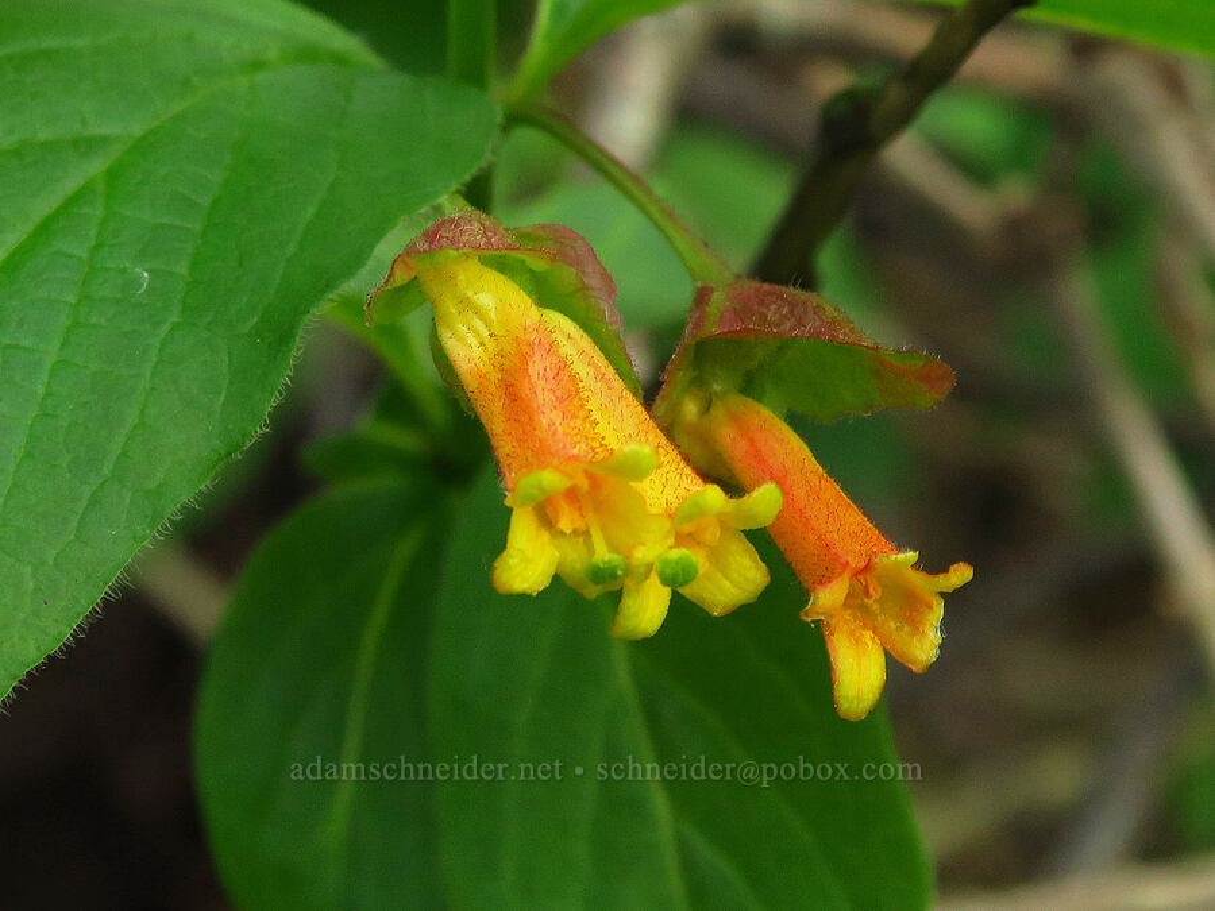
Longest side of the orange flower tube at (586, 460) — how long? Tell me briefly. 1.5 cm or so.
the orange flower tube at (586, 460) how wide
Tell me briefly. 0.7 cm, roughly.
